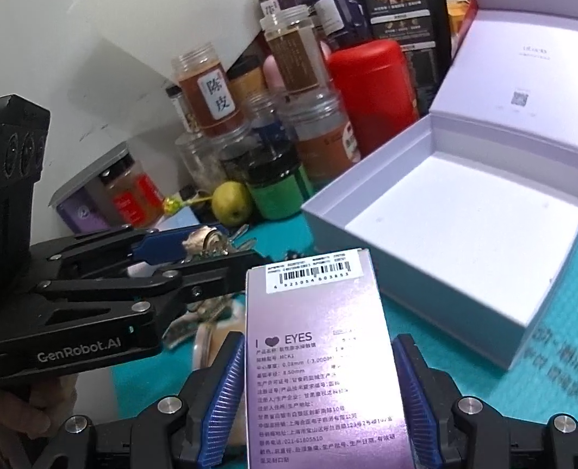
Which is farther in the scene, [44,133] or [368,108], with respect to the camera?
[368,108]

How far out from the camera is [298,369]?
10.1 cm

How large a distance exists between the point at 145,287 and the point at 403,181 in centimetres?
33.1

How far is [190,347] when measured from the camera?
305 millimetres

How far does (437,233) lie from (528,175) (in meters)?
0.140

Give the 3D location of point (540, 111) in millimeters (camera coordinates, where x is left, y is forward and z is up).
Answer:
(-266, 268, 139)

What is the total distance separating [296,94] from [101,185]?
0.306 meters

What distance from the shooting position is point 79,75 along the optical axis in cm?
38.0

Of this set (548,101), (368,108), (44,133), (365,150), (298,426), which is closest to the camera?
(298,426)

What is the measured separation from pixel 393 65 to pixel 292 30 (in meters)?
0.126

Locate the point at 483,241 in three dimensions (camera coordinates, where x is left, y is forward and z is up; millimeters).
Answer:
(-179, 273, -5)

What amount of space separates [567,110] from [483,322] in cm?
26.3

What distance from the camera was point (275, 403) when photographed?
9.5cm

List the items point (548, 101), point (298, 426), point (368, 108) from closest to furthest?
point (298, 426) → point (548, 101) → point (368, 108)

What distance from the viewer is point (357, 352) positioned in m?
0.101

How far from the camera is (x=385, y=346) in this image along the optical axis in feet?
0.330

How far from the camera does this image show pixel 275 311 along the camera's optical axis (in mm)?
118

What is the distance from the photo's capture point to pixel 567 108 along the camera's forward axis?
0.245 m

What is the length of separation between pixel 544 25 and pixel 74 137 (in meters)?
0.677

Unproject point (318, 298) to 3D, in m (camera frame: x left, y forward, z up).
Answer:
(-0.010, 0.118, -0.023)

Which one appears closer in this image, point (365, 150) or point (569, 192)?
point (569, 192)

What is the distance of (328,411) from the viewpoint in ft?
0.294

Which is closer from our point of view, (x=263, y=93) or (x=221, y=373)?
(x=221, y=373)
